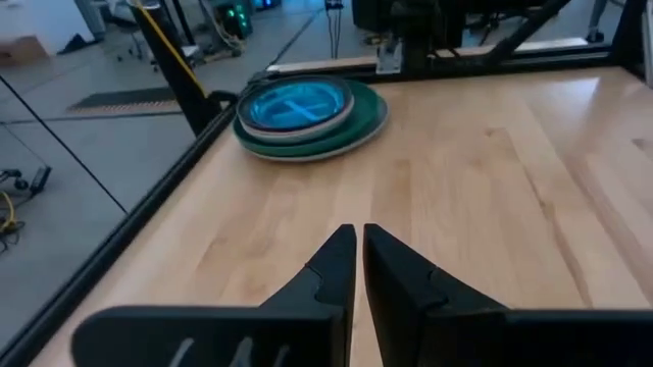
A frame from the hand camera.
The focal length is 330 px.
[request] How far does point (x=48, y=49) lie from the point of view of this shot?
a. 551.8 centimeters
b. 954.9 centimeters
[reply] a
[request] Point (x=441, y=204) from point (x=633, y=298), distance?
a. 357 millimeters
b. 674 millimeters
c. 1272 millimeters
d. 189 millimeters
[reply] d
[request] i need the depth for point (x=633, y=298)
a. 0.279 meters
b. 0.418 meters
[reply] a
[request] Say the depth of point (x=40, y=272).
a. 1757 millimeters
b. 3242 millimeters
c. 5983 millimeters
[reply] a
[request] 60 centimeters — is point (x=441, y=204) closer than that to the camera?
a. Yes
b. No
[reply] a
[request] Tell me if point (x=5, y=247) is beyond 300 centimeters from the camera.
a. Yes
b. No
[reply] b
